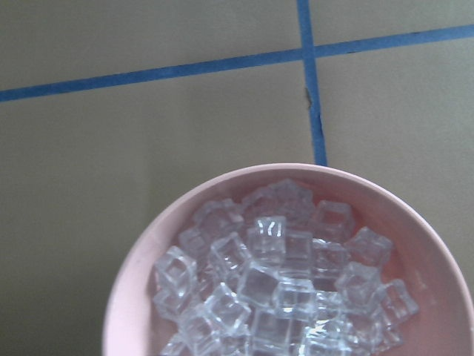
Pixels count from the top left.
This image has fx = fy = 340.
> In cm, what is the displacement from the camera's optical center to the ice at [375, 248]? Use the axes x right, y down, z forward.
(9.4, 4.9, 23.4)
